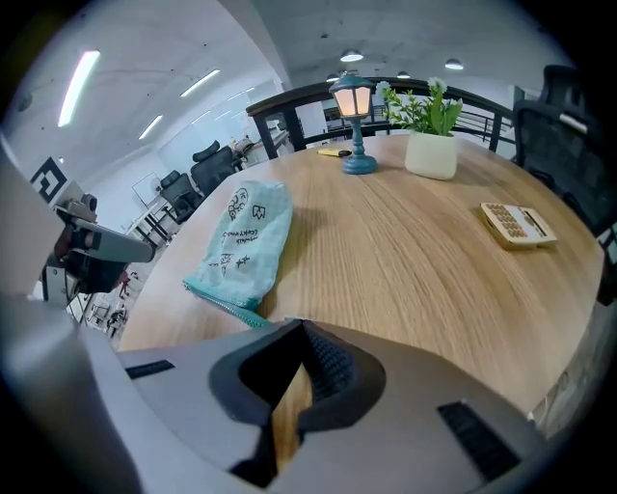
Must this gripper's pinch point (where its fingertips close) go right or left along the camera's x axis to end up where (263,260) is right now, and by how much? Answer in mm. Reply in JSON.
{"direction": "left", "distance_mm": 35}

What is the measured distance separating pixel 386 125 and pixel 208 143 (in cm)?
532.7

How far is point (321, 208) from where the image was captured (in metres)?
0.209

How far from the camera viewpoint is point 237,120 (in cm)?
321.2

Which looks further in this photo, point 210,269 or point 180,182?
point 180,182

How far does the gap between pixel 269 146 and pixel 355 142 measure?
1.875 ft

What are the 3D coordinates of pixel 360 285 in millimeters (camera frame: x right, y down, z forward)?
(46, 31, 119)

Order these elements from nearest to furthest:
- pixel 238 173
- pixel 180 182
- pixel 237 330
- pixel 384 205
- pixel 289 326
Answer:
1. pixel 289 326
2. pixel 237 330
3. pixel 384 205
4. pixel 238 173
5. pixel 180 182

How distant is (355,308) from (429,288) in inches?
2.60

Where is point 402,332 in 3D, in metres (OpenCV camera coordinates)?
(0.069, 0.059, 0.085)

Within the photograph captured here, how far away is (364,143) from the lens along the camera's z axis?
0.424 metres

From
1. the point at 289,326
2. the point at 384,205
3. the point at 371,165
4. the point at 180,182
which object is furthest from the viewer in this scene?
the point at 180,182

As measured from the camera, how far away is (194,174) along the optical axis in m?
1.264

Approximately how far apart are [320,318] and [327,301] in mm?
16

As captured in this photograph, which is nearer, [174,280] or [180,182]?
[174,280]

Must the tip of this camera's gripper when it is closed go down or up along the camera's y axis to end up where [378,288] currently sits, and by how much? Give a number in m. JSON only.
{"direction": "up", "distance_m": 0.021}

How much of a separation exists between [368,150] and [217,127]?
531.9 centimetres

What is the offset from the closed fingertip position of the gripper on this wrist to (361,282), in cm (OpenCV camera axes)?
(5.5, -2.4, 1.4)

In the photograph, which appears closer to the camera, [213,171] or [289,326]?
[289,326]

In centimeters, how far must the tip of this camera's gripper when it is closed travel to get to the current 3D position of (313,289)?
3.0

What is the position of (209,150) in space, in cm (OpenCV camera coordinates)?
(-106.5, -108.8, 126.1)

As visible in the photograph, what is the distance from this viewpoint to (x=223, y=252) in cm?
16.4

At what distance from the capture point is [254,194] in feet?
0.558

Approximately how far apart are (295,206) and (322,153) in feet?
0.995

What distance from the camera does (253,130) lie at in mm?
3480

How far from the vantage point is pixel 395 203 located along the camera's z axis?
17.7cm

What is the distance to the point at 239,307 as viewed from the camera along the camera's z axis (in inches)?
4.87
